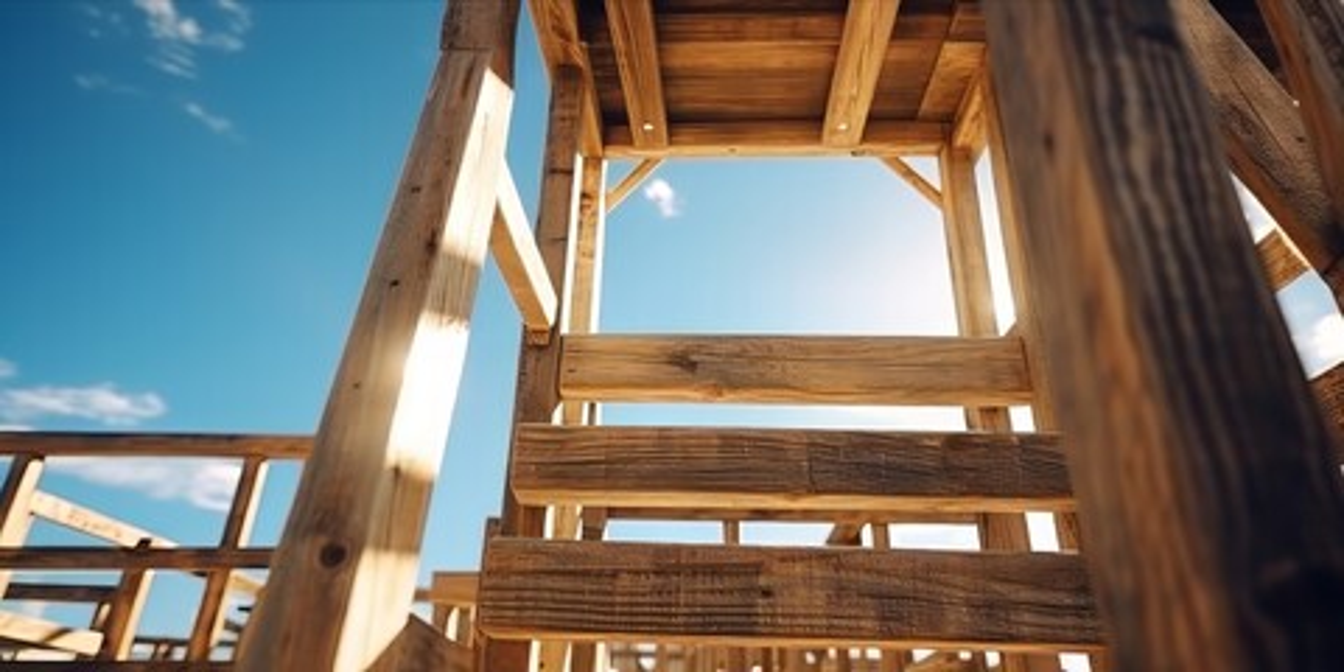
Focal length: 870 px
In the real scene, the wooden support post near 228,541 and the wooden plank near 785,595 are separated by 2.9 metres, point to point.
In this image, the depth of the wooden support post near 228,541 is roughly 3.7 metres.
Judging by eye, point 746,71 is 3.4 metres from the camera.
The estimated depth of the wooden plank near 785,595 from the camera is 1.8 metres.
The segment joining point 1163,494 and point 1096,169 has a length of 0.3 metres.
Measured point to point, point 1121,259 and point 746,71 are 2.7 metres apart.
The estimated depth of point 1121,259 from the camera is 0.9 metres.
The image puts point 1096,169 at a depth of 0.9 metres.
